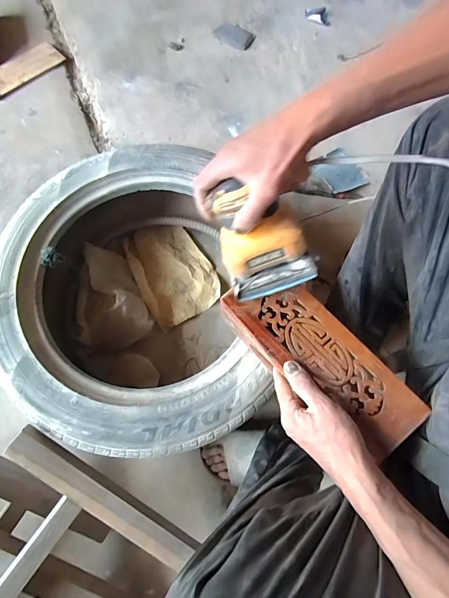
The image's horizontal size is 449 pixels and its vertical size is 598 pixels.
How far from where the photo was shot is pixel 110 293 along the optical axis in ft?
2.27

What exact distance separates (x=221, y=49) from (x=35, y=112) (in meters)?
0.63

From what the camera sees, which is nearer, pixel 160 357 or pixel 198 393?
pixel 198 393

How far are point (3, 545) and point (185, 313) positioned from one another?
0.51m

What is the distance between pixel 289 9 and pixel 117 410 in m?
1.38

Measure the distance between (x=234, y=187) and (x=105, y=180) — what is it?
0.40 metres

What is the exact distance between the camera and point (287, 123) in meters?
0.30

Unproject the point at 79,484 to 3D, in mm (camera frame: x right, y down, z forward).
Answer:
(-228, 290, 493)

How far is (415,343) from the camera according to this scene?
1.475 ft

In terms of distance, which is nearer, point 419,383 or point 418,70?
point 418,70

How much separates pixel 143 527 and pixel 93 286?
467 millimetres

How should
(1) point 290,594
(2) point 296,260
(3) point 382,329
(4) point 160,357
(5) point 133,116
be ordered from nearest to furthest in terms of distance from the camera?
(1) point 290,594
(2) point 296,260
(3) point 382,329
(4) point 160,357
(5) point 133,116

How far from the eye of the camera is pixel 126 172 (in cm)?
63.4

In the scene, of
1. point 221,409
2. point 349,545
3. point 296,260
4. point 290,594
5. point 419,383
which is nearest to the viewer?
point 290,594

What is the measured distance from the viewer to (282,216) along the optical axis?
37.7 centimetres

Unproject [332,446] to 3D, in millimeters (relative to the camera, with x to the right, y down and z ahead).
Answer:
(109, 150, 335)

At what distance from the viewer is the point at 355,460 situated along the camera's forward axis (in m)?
0.32

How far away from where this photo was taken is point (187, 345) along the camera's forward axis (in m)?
0.75

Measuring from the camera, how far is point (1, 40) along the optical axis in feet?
3.36

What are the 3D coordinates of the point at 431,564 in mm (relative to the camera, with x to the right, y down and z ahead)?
(168, 217, 276)

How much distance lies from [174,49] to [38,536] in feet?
4.26

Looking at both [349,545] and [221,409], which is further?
[221,409]

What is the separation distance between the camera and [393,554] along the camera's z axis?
0.948 ft
